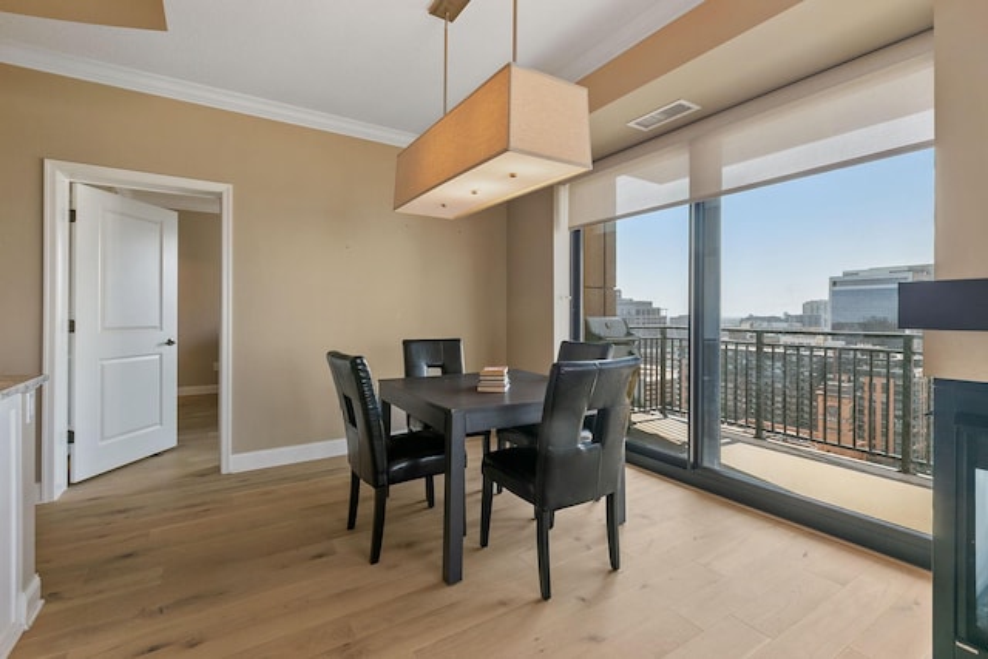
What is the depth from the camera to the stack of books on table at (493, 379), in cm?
240.2
